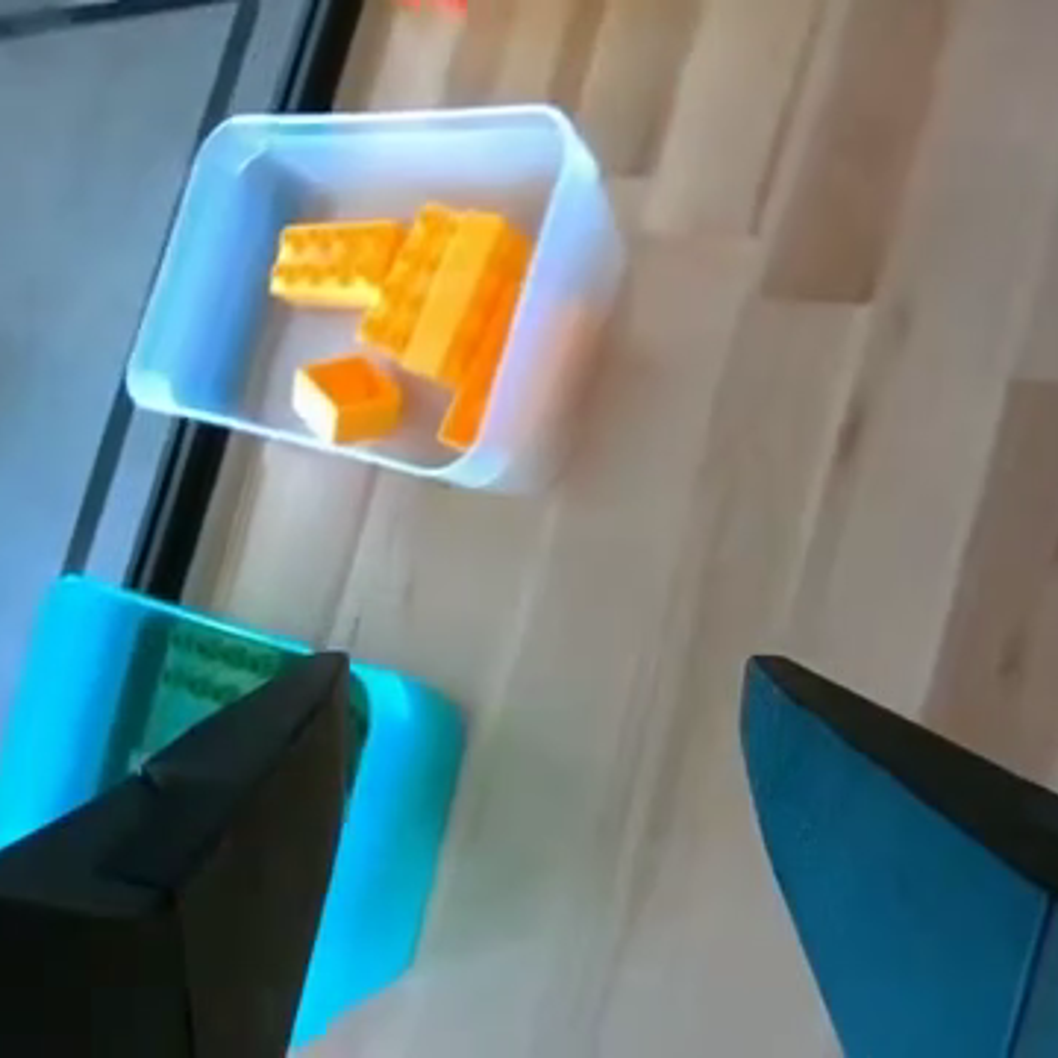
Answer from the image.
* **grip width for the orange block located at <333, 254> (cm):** 3.6
